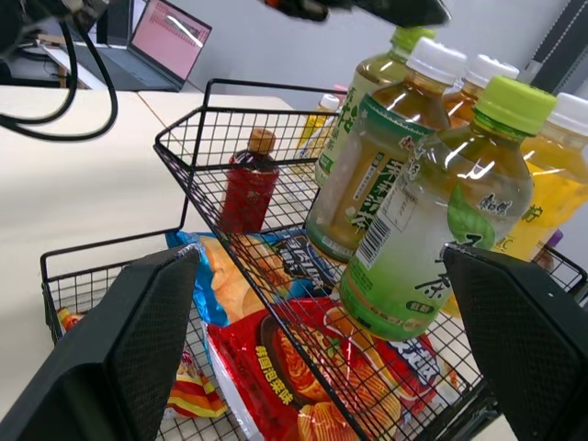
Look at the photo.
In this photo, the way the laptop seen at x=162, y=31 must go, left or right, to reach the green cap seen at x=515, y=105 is right.
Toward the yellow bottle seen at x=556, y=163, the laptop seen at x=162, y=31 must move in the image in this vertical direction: down.
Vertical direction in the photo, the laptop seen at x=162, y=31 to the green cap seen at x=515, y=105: down.
